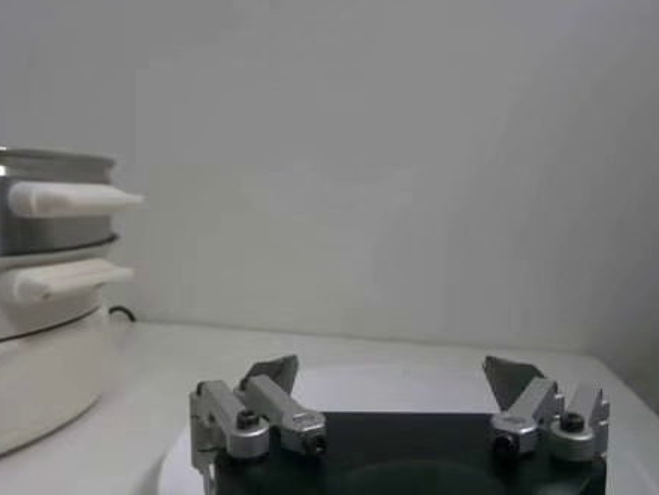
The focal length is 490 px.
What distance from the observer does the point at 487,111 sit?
0.59 metres

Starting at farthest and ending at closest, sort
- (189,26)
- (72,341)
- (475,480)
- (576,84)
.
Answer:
(189,26)
(576,84)
(72,341)
(475,480)

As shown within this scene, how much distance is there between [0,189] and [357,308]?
42.7 cm

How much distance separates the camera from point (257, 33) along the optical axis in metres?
0.64

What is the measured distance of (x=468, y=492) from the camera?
0.12 m

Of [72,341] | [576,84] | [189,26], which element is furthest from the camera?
[189,26]

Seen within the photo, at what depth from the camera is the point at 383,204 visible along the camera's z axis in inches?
24.87

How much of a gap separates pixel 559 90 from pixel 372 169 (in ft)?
0.81

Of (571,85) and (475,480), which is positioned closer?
(475,480)

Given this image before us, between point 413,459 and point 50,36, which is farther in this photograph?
point 50,36

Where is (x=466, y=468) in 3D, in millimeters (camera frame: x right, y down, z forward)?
(38, 61, 132)

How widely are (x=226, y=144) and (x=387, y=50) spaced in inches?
9.63

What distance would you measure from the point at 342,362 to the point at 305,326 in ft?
0.36

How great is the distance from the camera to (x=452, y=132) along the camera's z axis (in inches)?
23.63

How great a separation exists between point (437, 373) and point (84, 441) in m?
0.32

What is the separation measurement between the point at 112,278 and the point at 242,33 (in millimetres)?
397

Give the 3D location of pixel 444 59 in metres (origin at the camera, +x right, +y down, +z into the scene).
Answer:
(0.142, -0.231, 0.590)

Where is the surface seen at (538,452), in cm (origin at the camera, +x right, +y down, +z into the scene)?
(6.3, 6.2, 14.2)

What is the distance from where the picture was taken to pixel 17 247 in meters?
0.34

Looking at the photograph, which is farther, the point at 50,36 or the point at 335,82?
the point at 50,36

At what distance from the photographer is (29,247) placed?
1.153 ft

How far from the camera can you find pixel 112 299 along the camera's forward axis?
2.417 ft

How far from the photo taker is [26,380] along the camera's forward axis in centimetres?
36.2
